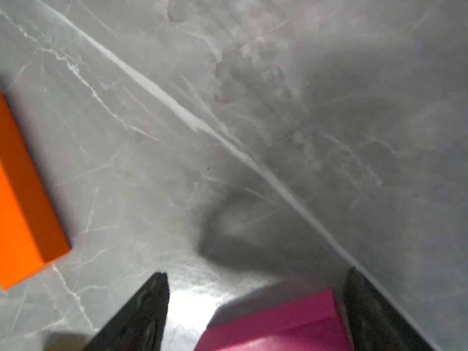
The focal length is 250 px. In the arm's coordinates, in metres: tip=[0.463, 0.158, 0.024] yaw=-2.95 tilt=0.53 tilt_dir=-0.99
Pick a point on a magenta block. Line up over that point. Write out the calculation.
Magenta block: pixel (295, 336)
Going straight down, the gripper lands at: (252, 276)
Error right in the image ≈ 0.017 m
Error up in the image ≈ -0.010 m
Image right, in the arm's axes = (cos(yaw), sin(yaw)) = (cos(-2.95), sin(-2.95)) = (-0.982, -0.190)
Image up, in the arm's axes = (-sin(yaw), cos(yaw)) = (0.190, -0.982)
Move = error right × image right + error up × image up = 0.017 × (-0.982, -0.190) + (-0.010) × (0.190, -0.982) = (-0.019, 0.007) m
New position = tip + move = (0.463, 0.158) + (-0.019, 0.007) = (0.444, 0.165) m
Distance to move = √((-0.019)² + 0.007²) = 0.02025 m
Lined up before moving (within 0.02 m)? 0.02025 ≥ 0.02, so no
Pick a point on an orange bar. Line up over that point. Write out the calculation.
Orange bar: pixel (20, 231)
Going straight down, the gripper lands at: (252, 276)
Error right in the image ≈ -0.107 m
Error up in the image ≈ 0.014 m
Image right, in the arm's axes = (cos(yaw), sin(yaw)) = (cos(-2.95), sin(-2.95)) = (-0.982, -0.190)
Image up, in the arm's axes = (-sin(yaw), cos(yaw)) = (0.190, -0.982)
Move = error right × image right + error up × image up = -0.107 × (-0.982, -0.190) + 0.014 × (0.190, -0.982) = (0.108, 0.007) m
New position = tip + move = (0.463, 0.158) + (0.108, 0.007) = (0.571, 0.165) m
Distance to move = √(0.108² + 0.007²) = 0.108 m
Lined up before moving (within 0.02 m)? 0.108 ≥ 0.02, so no
